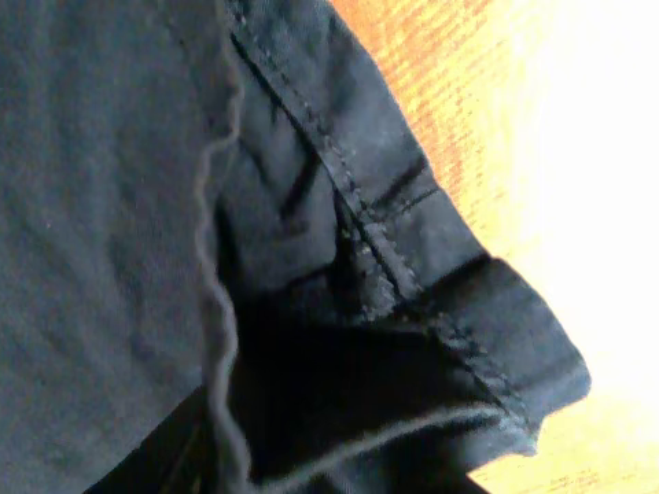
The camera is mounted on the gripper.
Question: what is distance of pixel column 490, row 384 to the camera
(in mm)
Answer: 83 millimeters.

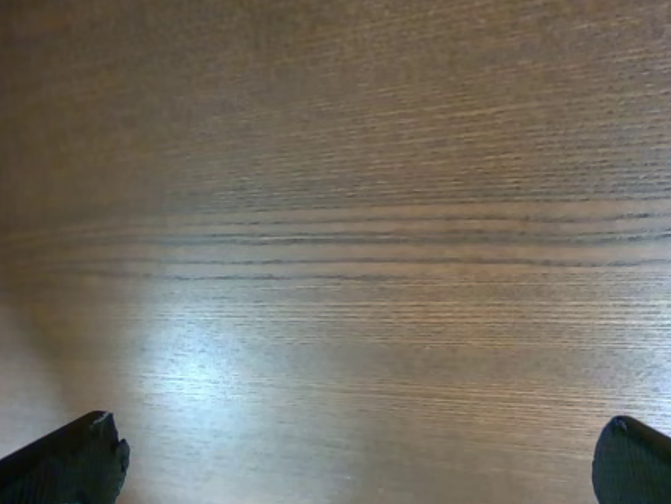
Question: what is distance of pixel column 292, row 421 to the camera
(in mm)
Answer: 306 millimeters.

